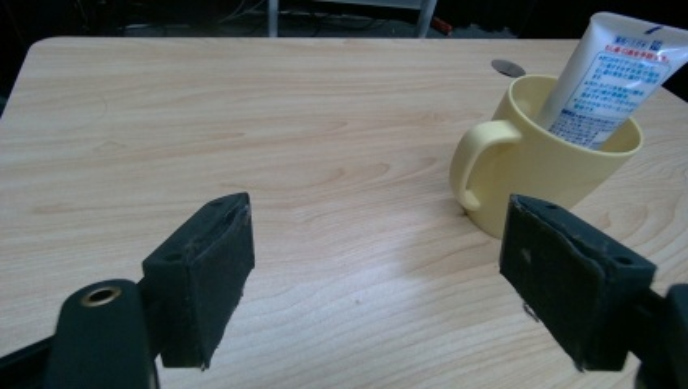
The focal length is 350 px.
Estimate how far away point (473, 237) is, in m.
0.275
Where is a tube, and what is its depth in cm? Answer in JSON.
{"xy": [606, 76], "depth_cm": 19.2}
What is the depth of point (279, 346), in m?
0.200
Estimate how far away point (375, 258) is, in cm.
24.8
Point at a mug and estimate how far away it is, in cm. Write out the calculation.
Position in the image: (533, 166)
Edges: (498, 107), (579, 200)
Size in pixels = √((579 − 498)² + (200 − 107)²) = 123 px
True size ≈ 8.3 cm
Depth = focal length × true size / size in pixels = 350 × 8.3 / 123 = 23.6 cm
